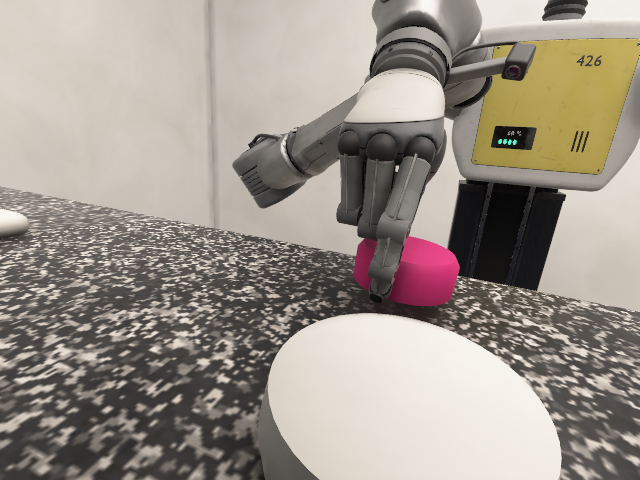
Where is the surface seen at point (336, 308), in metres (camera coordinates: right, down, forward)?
(0.012, 0.051, 0.240)

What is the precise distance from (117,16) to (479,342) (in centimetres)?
186.6

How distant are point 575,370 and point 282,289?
0.649ft

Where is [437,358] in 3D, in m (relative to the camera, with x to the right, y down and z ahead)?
(0.040, 0.041, 0.111)

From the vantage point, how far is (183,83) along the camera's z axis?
179.7 cm

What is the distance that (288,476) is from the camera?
0.09 metres

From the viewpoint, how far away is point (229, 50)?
1.89 m

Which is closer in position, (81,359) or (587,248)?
(81,359)

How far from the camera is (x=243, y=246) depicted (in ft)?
1.18

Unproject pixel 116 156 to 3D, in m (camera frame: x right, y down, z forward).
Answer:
(-0.950, -0.390, 1.513)

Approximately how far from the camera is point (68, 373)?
15.9 cm

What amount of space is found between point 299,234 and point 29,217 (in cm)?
162.1

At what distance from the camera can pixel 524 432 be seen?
3.60 inches

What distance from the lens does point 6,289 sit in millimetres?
233

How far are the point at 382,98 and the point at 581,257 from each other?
1.73 m

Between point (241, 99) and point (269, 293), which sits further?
point (241, 99)

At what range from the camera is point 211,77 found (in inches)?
77.63

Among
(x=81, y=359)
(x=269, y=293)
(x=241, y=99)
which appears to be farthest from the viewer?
(x=241, y=99)

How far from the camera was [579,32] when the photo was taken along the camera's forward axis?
0.54 m

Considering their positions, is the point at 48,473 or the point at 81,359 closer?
the point at 48,473

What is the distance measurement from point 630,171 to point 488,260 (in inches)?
40.83

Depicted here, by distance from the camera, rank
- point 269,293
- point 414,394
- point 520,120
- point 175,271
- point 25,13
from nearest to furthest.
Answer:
point 414,394 → point 269,293 → point 175,271 → point 520,120 → point 25,13

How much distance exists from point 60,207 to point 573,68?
0.84 m
